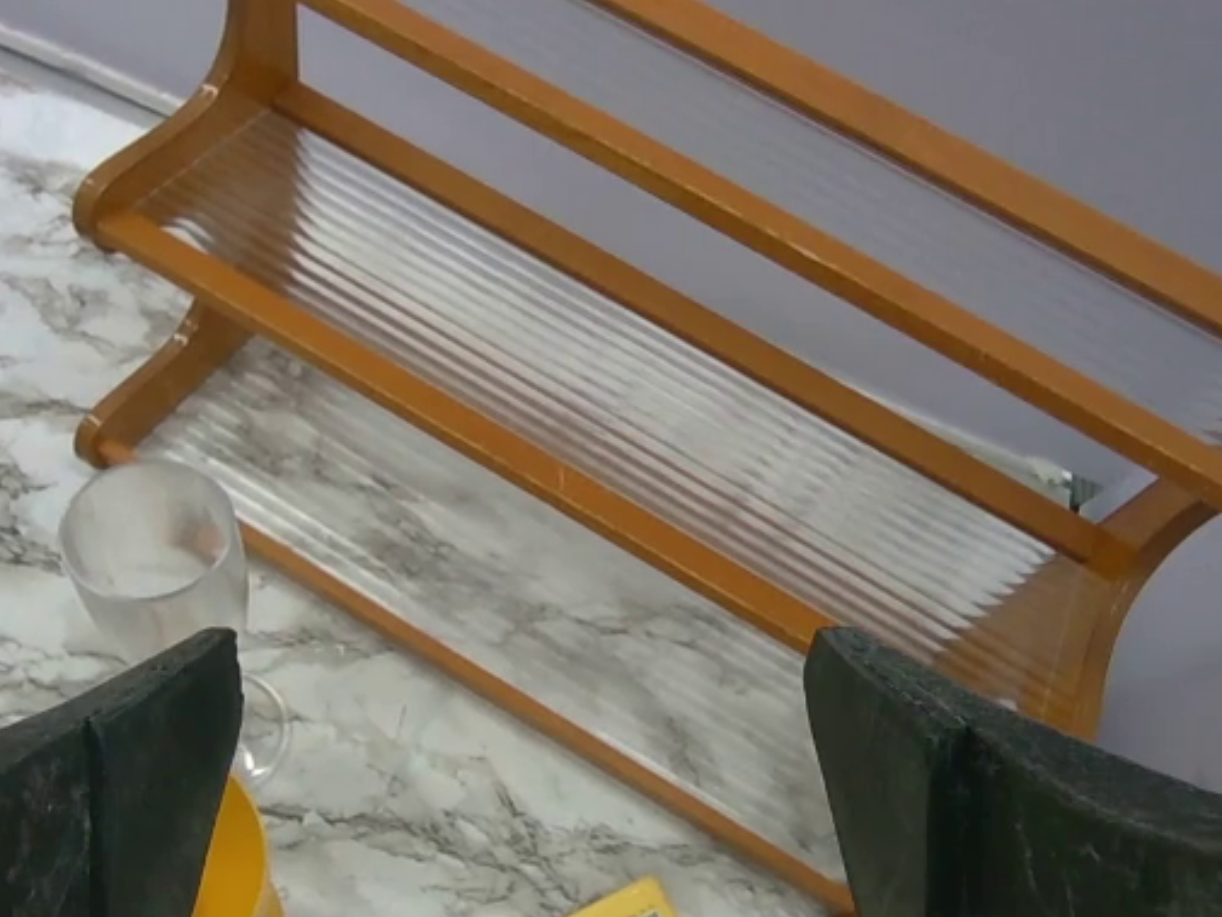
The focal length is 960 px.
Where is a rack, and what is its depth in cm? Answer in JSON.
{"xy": [770, 497], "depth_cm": 62.7}
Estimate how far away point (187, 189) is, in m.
0.462
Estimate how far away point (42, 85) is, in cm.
68.2
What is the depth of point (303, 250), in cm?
56.4
